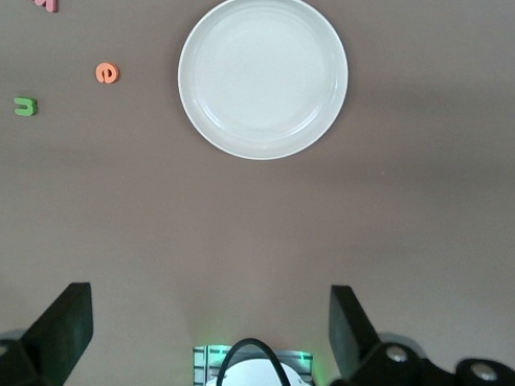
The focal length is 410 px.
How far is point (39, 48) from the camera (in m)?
0.497
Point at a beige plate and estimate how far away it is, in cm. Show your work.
Position in the image: (263, 74)
Opposite edges: (177, 76), (348, 76)
Size in pixels = 348 - 177 = 171 px
True size: about 19.9 cm
Distance = focal length * true size / size in pixels = 410 * 19.9 / 171 = 47.7 cm
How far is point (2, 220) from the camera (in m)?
0.590
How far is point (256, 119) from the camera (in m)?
0.513
